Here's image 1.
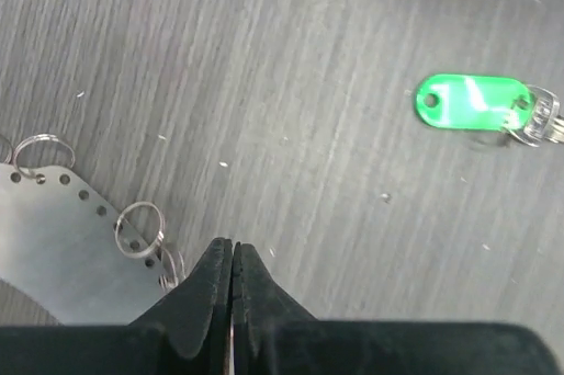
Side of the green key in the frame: right.
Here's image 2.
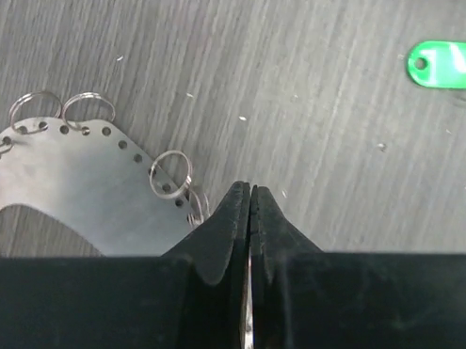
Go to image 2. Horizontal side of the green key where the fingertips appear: left
